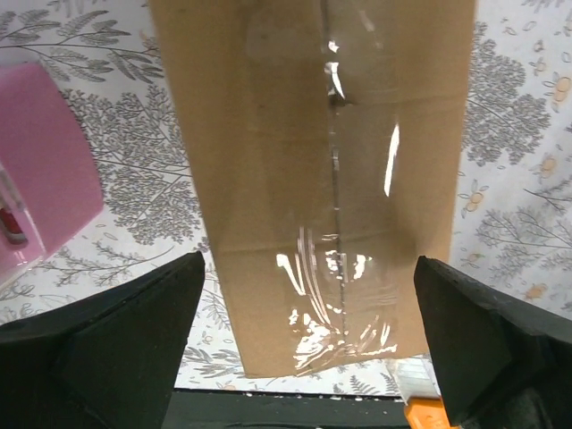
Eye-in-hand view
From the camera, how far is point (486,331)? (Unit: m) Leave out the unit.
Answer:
0.088
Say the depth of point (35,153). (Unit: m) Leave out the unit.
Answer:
0.195
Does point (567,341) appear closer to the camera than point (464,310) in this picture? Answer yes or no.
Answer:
yes
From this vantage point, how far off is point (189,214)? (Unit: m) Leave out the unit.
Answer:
0.268
